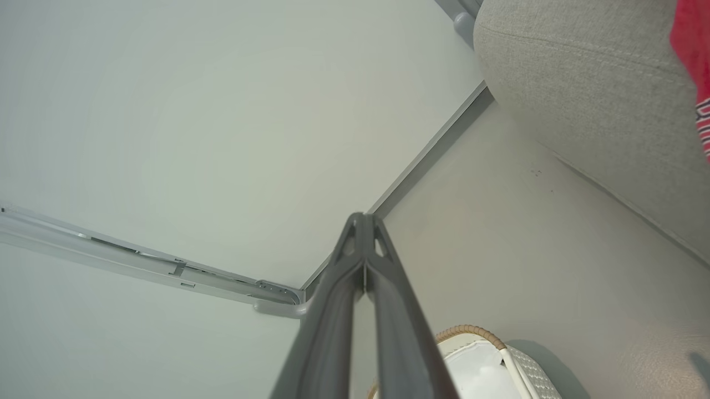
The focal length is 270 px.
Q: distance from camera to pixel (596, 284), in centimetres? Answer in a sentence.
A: The camera is 39.1 cm from pixel (596, 284).
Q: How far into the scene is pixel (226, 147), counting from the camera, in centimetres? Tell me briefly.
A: About 66.3 cm.
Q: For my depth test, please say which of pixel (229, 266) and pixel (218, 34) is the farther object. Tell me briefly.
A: Pixel (229, 266), I'd say.
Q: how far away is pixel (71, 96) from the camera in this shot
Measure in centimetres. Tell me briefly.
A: Close to 53.6 cm.
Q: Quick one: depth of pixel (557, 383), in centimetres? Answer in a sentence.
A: The camera is 37.9 cm from pixel (557, 383).
